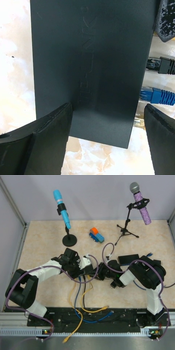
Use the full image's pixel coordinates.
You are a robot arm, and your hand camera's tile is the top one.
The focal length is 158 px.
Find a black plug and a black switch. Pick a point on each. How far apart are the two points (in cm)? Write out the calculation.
Black plug: at (168, 66), depth ≈ 13.2 cm
Black switch: at (92, 65), depth ≈ 13.4 cm
Difference across the image ≈ 6.4 cm
Depth difference = 13.4 - 13.2 = 0.2 cm
Straight-line distance = √(difference across the image² + depth difference²) = √(6.4² + 0.2²) = 6.4 cm
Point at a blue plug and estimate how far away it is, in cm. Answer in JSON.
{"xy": [159, 96], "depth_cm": 14.2}
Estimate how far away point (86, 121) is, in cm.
15.7
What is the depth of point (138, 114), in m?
0.17
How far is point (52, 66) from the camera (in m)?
0.14
